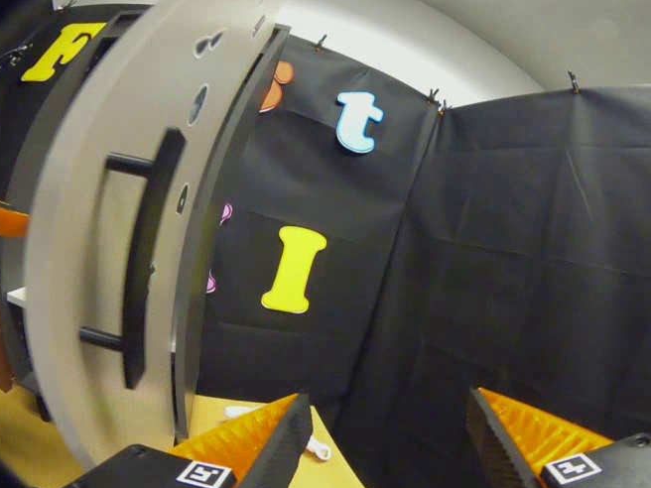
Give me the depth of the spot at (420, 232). 109.3 cm
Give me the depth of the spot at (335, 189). 106.2 cm
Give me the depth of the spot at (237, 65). 35.2 cm
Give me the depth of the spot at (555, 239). 68.7 cm
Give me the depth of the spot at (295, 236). 102.4 cm
